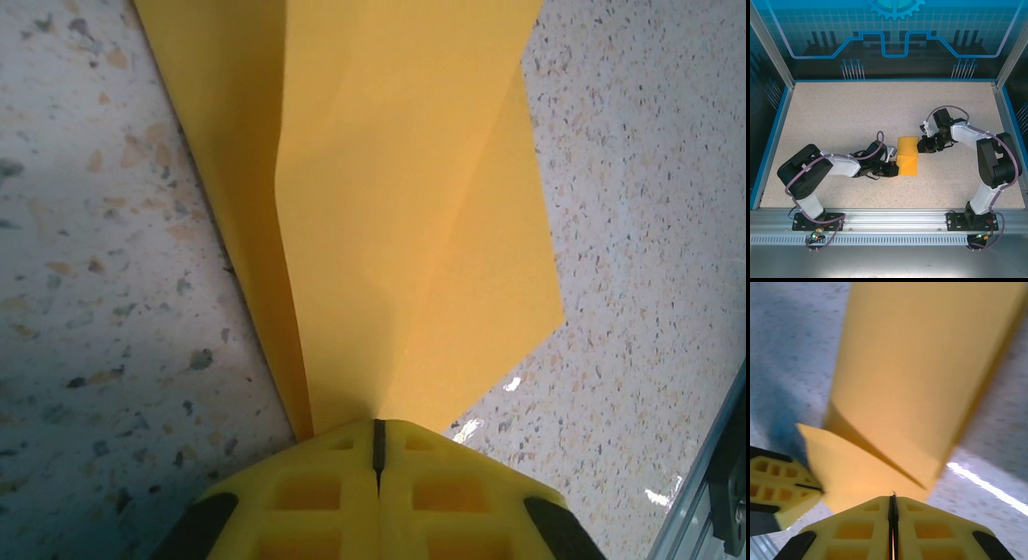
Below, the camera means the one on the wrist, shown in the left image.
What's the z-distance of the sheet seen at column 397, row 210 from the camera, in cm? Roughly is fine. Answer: Roughly 10cm from the viewpoint.
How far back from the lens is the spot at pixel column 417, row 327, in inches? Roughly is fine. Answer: Close to 4in.
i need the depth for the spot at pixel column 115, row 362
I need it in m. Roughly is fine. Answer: The spot at pixel column 115, row 362 sits about 0.07m away.
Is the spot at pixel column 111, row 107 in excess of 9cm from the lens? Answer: no
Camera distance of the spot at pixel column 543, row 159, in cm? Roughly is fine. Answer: The camera is 13cm from the spot at pixel column 543, row 159.
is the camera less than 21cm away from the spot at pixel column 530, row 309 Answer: yes
